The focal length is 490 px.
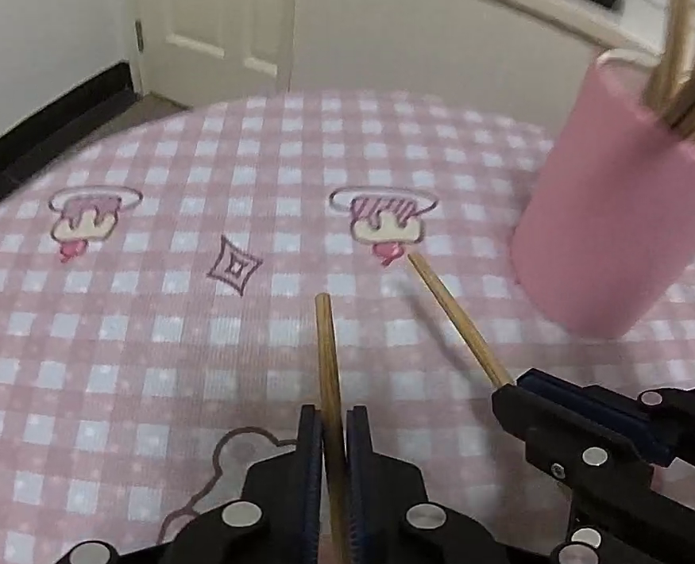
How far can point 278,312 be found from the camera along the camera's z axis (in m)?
0.20

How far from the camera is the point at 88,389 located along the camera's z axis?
6.56 inches

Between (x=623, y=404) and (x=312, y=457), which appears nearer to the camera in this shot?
(x=312, y=457)

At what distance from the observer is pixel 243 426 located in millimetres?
167

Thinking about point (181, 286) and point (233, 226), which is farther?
point (233, 226)

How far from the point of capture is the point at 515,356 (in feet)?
0.64

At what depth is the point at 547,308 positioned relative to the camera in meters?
0.21

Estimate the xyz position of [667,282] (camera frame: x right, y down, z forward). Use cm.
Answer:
(13.5, -0.1, 17.6)

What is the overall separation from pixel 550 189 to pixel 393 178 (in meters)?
0.09

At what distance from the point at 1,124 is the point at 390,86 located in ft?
4.21

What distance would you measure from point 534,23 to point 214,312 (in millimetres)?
354

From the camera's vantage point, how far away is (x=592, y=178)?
0.534 ft

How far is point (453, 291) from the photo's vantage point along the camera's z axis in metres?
0.21

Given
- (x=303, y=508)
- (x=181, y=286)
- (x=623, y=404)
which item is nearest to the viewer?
(x=303, y=508)

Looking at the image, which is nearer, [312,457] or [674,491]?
[312,457]

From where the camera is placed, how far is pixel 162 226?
0.723 feet

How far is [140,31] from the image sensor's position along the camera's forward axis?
1315 mm

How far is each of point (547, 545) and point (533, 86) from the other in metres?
0.38

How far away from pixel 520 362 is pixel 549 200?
6.9 centimetres

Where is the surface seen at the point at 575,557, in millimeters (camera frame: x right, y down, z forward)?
(38, 45, 65)

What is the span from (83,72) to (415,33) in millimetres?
1344

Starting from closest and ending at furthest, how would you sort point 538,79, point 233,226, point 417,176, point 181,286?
1. point 181,286
2. point 233,226
3. point 417,176
4. point 538,79

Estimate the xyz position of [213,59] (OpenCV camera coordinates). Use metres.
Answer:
(-0.374, -0.633, 1.253)
